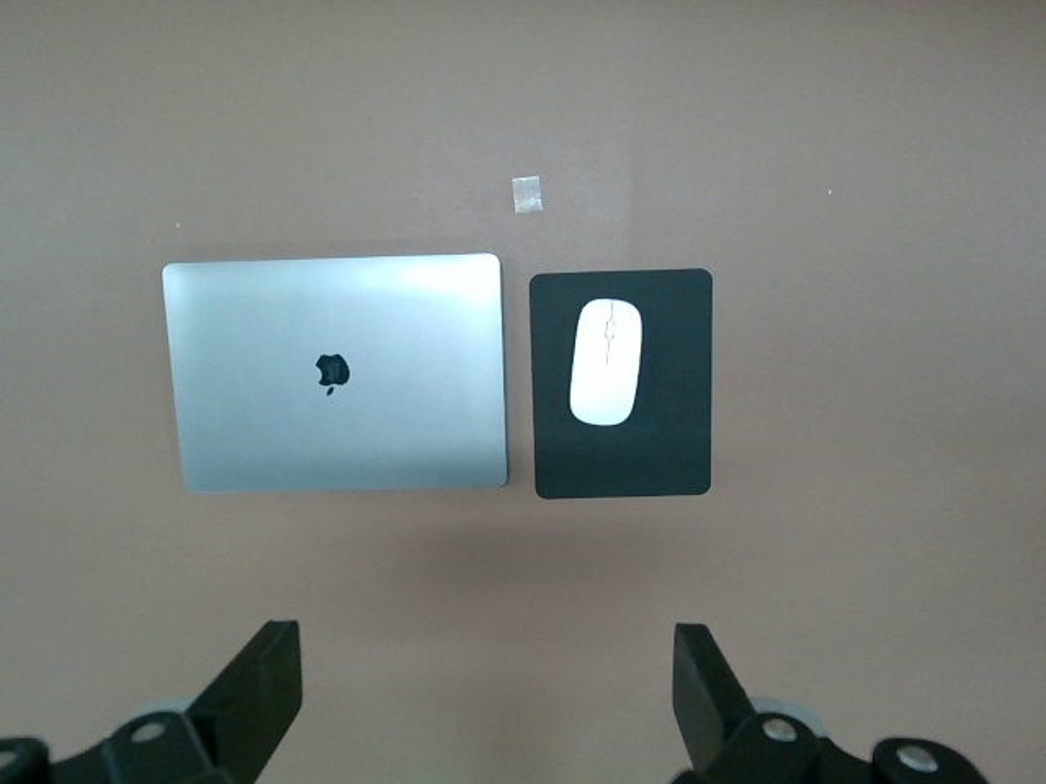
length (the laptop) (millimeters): 304
